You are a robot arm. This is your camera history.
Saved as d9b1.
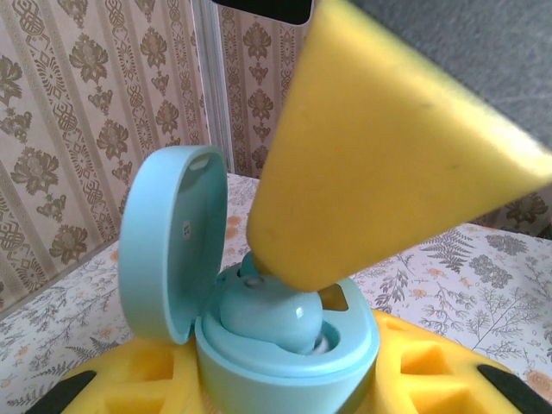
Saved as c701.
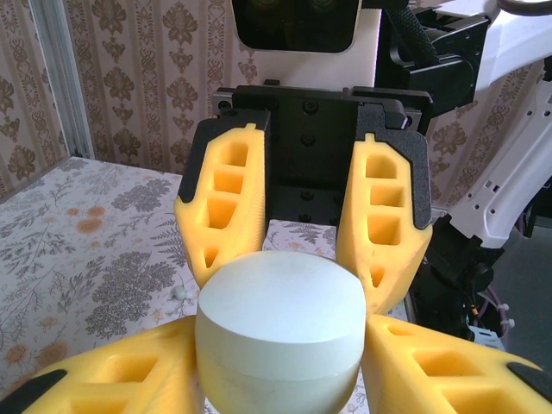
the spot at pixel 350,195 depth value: 0.111 m
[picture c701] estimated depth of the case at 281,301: 0.076 m
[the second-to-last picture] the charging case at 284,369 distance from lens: 0.055 m
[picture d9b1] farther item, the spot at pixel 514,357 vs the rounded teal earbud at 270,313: the spot at pixel 514,357
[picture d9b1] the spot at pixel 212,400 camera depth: 0.062 m
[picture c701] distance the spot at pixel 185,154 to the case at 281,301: 0.761 m
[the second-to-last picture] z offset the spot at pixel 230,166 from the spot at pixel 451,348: 0.830 m
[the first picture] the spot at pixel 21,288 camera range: 0.514 m
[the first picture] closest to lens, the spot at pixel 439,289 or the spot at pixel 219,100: the spot at pixel 439,289
